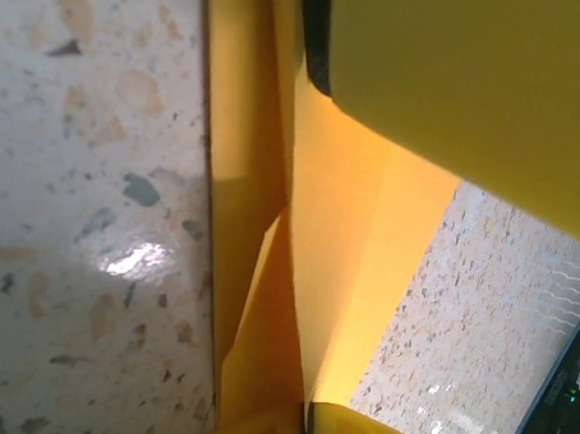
- is the spot at pixel (576,299) closer than 20 cm to the camera
Return a boolean.
- False
- Give the depth of the spot at pixel (551,264) relative to the camera. [centimeters]
- 25.9 cm.
- Give me the direct distance from the spot at pixel (551,264) to the spot at pixel (171,246). [centimeters]
- 25.1 cm.
